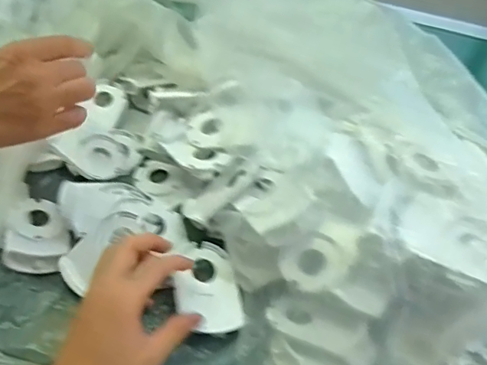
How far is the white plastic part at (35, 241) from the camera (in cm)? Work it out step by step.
Edge pixels: (33, 199), (33, 274)
Real size ≈ 7.2 cm
Size in pixels = 274 - 199 = 75 px
Focal length ≈ 490 px
Depth = focal length × real size / size in pixels = 490 × 7.2 / 75 = 47.0 cm
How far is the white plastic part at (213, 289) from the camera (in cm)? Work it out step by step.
Edge pixels: (208, 243), (208, 335)
Real size ≈ 8.2 cm
Size in pixels = 335 - 243 = 92 px
Depth = focal length × real size / size in pixels = 490 × 8.2 / 92 = 43.7 cm
